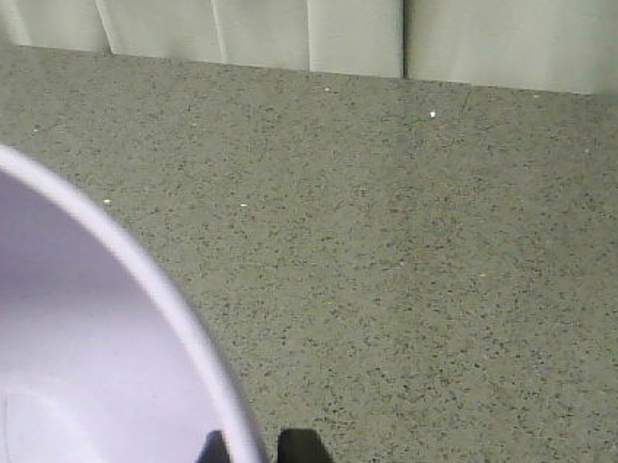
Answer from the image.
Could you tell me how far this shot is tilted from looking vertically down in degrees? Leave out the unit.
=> 46
